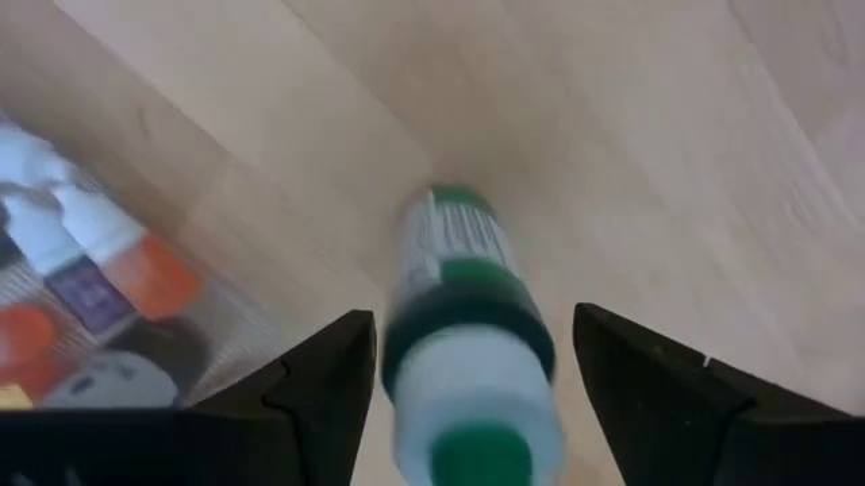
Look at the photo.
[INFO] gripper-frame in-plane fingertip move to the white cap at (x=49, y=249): Left 5.2 inches, then up 0.3 inches
